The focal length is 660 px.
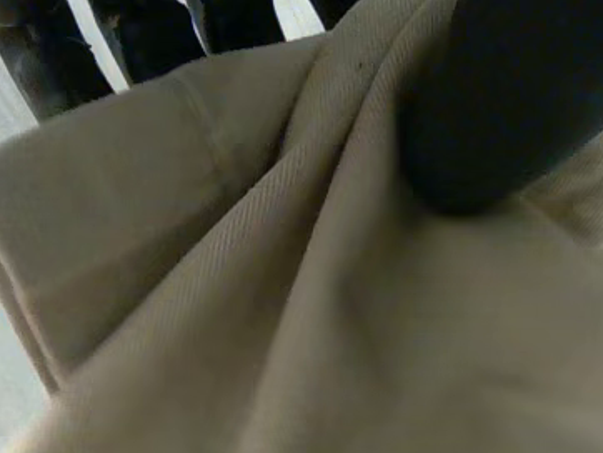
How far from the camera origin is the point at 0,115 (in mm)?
625

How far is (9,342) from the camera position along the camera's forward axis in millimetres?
623

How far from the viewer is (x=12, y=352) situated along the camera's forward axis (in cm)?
62.5

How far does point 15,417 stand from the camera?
626 millimetres
